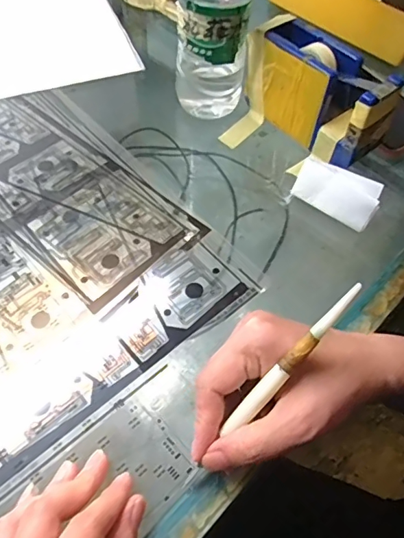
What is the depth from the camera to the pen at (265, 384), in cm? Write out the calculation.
Edge pixels: (360, 282), (188, 483)
Actual size parallel to the image plane: about 14.5 cm
Size in pixels = sqrt((360 - 188)^2 + (483 - 282)^2) = 265 px
Focal length: about 480 px
Distance from the camera = focal length * actual size / size in pixels = 480 * 14.5 / 265 = 26.3 cm
